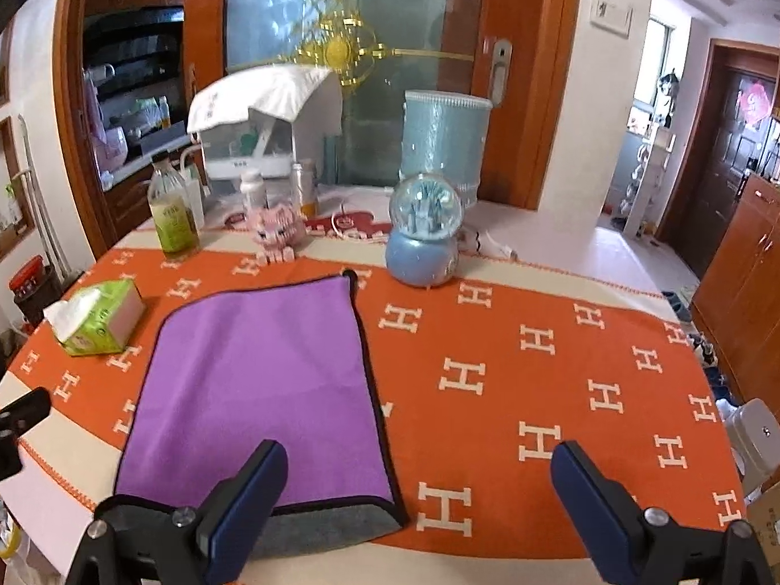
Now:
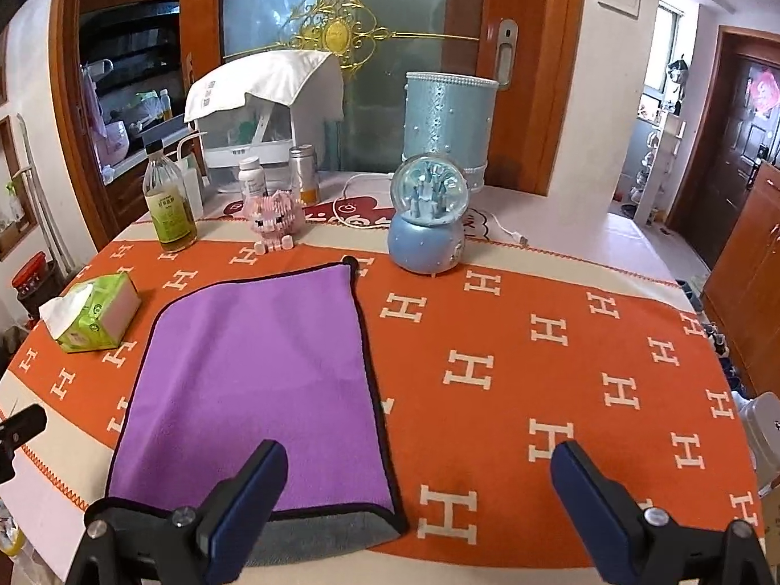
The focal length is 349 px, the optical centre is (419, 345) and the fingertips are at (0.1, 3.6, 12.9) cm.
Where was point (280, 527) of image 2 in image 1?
[283, 521]
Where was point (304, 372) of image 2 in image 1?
[306, 378]
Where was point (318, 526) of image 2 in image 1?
[322, 518]
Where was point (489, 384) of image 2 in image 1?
[481, 390]
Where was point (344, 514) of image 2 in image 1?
[348, 506]
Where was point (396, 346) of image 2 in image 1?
[394, 354]
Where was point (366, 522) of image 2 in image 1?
[368, 514]
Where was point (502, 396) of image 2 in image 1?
[493, 401]
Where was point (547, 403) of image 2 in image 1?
[536, 407]
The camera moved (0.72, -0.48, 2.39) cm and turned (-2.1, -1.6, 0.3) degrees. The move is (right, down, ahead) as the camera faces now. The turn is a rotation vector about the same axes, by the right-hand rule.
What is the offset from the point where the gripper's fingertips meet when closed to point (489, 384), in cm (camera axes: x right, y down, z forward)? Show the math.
Match in image 1: (481, 390)
Lens distortion: small
Corrected for the turn = (481, 390) rotated by (2.1, 1.6, -0.3) degrees = (491, 377)
Disparity in y = 377 - 384 = -7 px, too small to triangulate
Estimated depth ~ 33.8 cm
Right of the camera ~ 6.9 cm
Down from the camera ~ 3.9 cm
From the fingertips = (right, down, depth) - fingertips = (6.9, 3.9, 33.8) - (0.1, 3.6, 12.9) = (6.8, 0.3, 20.9) cm
Between the fingers? no
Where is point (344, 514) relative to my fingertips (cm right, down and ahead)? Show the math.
Match in image 1: (348, 506)
Lens distortion: significant, but it mostly cancels in the depth
Corrected for the turn = (348, 506) rotated by (2.1, 1.6, -0.3) degrees = (360, 490)
Disparity in y = 490 - 514 = -24 px
Pixels from centre = 490 - 345 = 145 px
Depth = (focal length * move down - pixels from centre * move ahead) / disparity = (349 * (-0.48) - 145 * 2.39) / (-24) = (-167.52 - 346.55) / (-24) = -514.07 / (-24) = 21.4 cm
Right of the camera ~ -5.1 cm
Down from the camera ~ 11.5 cm
From the fingertips = (right, down, depth) - fingertips = (-5.1, 11.5, 21.4) - (0.1, 3.6, 12.9) = (-5.2, 7.9, 8.5) cm
Between the fingers? no
